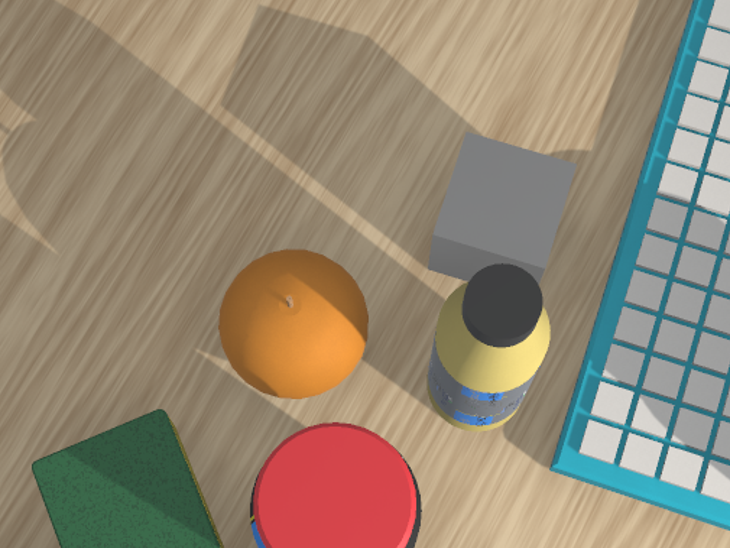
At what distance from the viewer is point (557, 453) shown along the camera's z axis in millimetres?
657

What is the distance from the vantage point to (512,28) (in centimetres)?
73.5

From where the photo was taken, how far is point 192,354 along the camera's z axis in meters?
0.684

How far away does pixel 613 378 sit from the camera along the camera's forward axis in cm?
66.3

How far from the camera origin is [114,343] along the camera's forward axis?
26.99 inches

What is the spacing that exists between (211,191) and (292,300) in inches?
4.23

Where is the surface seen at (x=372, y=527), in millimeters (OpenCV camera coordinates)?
(3, 96, 540)

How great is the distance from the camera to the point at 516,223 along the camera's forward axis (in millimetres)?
648

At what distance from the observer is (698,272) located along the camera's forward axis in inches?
26.71

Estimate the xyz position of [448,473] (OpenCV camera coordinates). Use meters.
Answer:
(0.039, 0.093, 0.667)

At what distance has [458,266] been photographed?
2.223 feet

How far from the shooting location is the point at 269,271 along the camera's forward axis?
63.5 centimetres

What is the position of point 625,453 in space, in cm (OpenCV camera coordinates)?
(11.8, 8.2, 65.3)
